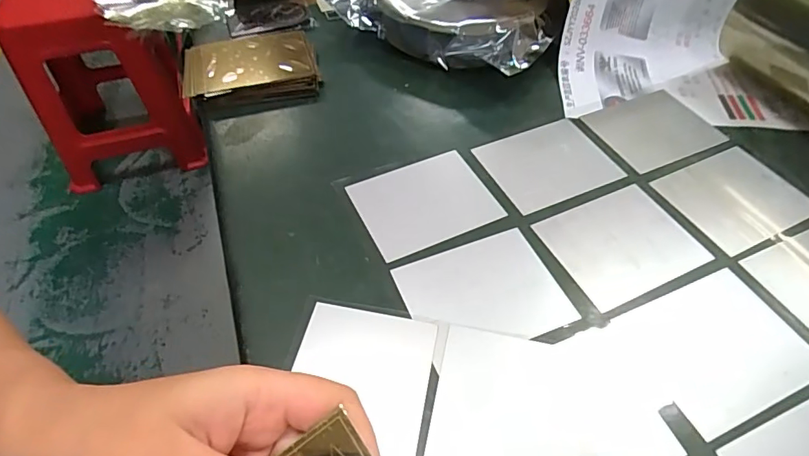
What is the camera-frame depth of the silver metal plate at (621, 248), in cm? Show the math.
Opposite edges: (532, 226), (712, 258)
Real size across the line of sight ≈ 13.0 cm
Size in pixels = √((712 − 532)² + (258 − 226)²) = 183 px
Focal length ≈ 480 px
Depth = focal length × real size ÷ size in pixels = 480 × 13.0 ÷ 183 = 34.1 cm
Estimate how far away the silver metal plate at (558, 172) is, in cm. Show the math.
Opposite edges: (471, 150), (626, 175)
Real size across the line of sight ≈ 12.8 cm
Size in pixels = √((626 − 471)² + (175 − 150)²) = 157 px
Depth = focal length × real size ÷ size in pixels = 480 × 12.8 ÷ 157 = 39.1 cm
